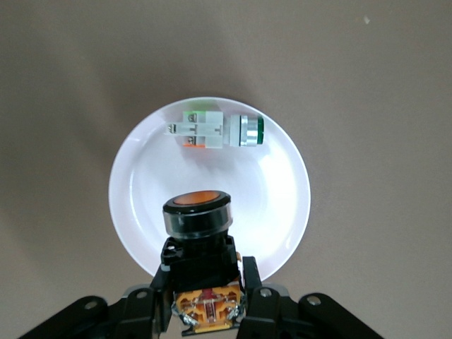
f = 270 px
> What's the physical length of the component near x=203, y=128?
8.1 centimeters
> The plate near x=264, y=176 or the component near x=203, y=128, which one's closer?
the component
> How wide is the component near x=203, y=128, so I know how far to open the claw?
3.0 centimeters
